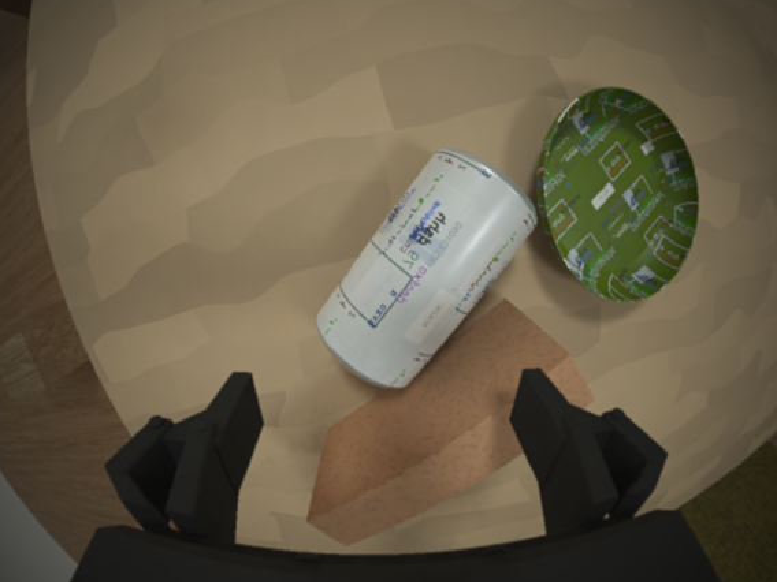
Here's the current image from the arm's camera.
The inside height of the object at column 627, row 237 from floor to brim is 3.0 centimeters.
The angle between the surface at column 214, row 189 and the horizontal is 0°.
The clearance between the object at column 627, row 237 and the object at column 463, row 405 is 4.0 centimeters.
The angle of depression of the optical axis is 76°.
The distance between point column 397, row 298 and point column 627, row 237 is 18.8 centimeters.
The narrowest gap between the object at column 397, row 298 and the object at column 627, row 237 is 1.1 centimeters.
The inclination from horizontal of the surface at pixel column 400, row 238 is 46°.
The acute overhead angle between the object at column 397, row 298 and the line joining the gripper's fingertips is 54°.
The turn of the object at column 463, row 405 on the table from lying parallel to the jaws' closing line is 40°.
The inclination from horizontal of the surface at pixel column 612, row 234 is 0°.
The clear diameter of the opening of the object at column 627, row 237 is 14.0 centimeters.
